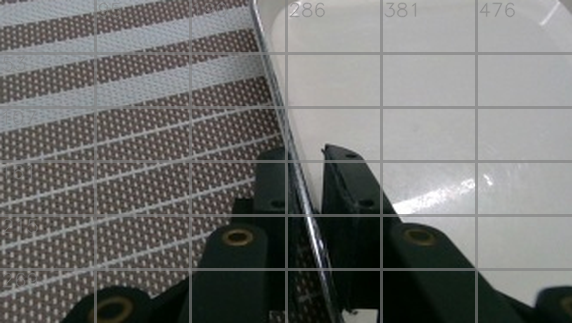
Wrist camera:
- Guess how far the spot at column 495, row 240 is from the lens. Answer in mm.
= 104
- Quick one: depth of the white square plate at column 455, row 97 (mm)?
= 140
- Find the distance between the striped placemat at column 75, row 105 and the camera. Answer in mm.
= 121
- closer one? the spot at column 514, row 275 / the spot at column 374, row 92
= spot at column 514, row 275
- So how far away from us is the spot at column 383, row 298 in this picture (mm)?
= 71
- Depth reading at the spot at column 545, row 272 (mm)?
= 101
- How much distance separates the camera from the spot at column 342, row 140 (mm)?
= 117
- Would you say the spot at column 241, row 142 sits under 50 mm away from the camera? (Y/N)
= N
